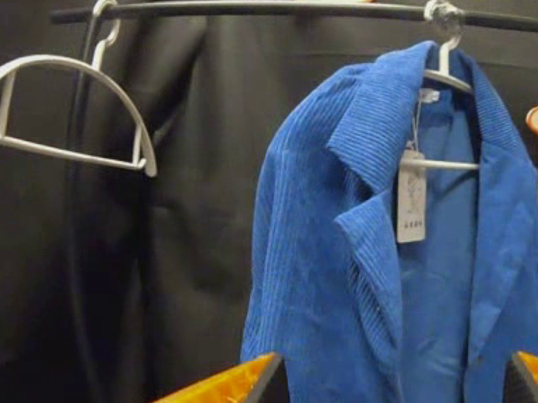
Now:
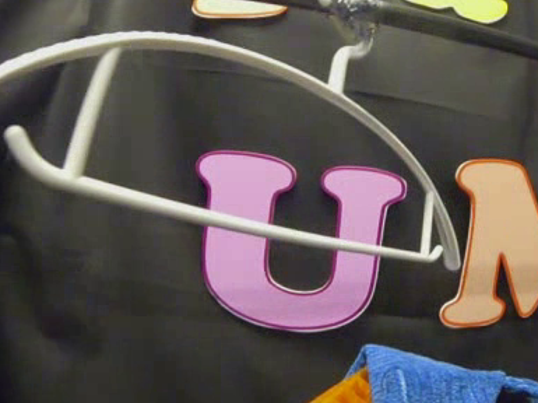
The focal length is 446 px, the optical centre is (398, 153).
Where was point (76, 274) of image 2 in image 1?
[224, 229]
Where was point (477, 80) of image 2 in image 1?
[537, 41]
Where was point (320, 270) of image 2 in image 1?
hidden
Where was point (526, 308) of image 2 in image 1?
out of view
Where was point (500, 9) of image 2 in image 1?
out of view
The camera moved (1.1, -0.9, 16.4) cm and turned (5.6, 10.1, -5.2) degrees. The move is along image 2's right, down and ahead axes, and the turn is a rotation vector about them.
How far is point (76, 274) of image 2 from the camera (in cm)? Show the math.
Match in image 1: (224, 229)
Lens distortion: too large to triangulate
Estimated depth: about 49.7 cm
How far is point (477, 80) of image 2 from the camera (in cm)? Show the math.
Match in image 1: (537, 41)
Lens distortion: too large to triangulate
Estimated depth: about 70.1 cm
